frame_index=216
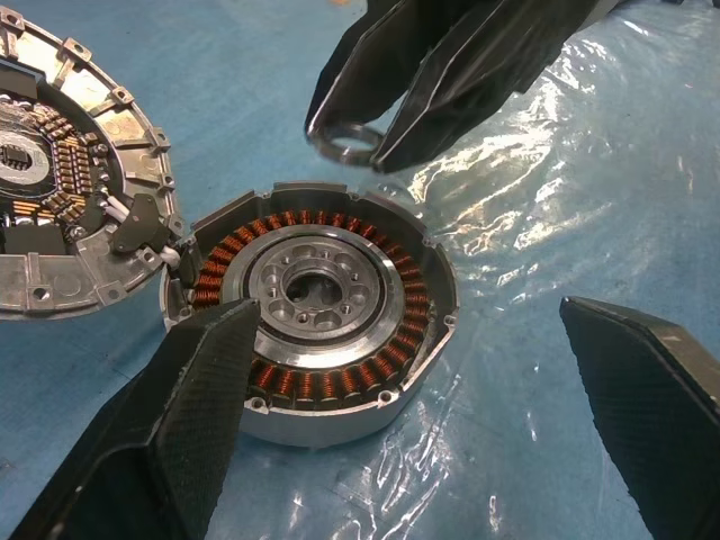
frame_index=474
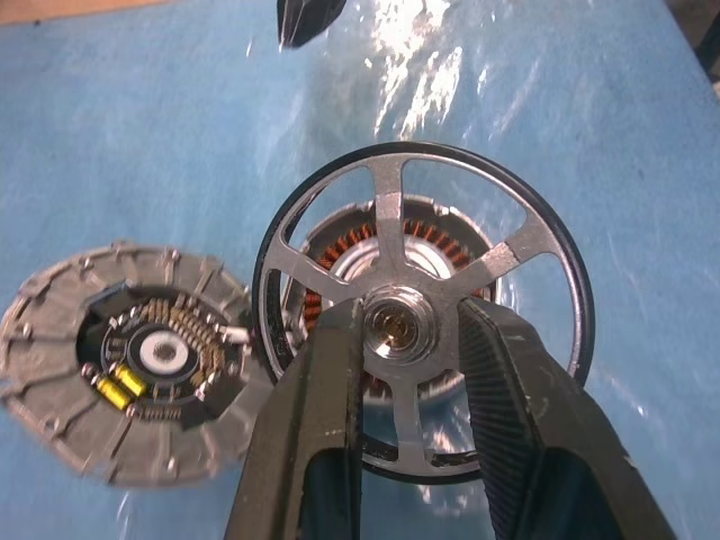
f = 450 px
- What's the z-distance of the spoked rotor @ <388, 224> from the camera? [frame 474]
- 10.1 cm.
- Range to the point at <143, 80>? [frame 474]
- Estimated at 32.4 cm.
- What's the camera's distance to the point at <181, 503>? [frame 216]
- Around 6.4 cm.
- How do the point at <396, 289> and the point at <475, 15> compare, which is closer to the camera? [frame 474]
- The point at <396, 289>.
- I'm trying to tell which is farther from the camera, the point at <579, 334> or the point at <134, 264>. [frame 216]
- My answer is the point at <134, 264>.
